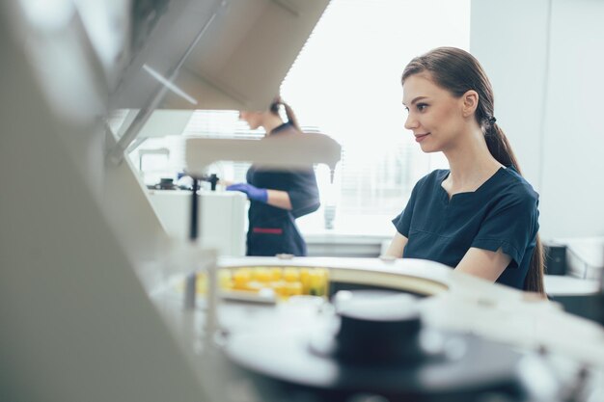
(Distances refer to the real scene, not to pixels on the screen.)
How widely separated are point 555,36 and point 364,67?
1.62 m

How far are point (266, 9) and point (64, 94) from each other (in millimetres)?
258

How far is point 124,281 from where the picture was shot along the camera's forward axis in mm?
201

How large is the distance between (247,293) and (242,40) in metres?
0.19

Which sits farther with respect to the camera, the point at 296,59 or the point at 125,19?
the point at 296,59

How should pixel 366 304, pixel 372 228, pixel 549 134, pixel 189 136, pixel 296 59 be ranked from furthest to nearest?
pixel 549 134, pixel 372 228, pixel 296 59, pixel 189 136, pixel 366 304

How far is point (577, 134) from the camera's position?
8.81 ft

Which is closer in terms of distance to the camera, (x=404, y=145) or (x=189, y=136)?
(x=189, y=136)

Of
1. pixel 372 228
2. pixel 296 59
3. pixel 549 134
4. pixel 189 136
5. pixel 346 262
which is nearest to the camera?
pixel 189 136

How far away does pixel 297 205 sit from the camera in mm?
681

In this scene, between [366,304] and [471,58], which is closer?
[366,304]

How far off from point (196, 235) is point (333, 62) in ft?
3.28

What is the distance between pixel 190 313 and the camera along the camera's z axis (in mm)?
254

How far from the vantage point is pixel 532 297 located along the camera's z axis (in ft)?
1.42

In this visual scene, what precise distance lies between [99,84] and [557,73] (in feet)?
8.99

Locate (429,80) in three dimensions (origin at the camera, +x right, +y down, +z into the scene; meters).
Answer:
(0.22, -0.20, 0.93)

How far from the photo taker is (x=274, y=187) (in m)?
0.70

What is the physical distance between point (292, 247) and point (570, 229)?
6.98ft

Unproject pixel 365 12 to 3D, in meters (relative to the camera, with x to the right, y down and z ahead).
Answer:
(0.26, -0.77, 2.24)

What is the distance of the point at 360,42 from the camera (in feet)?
5.68

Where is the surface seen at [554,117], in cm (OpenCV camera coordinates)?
(119, -40, 259)

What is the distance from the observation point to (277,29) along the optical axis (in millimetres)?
432

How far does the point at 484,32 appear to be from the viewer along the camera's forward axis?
2557 millimetres
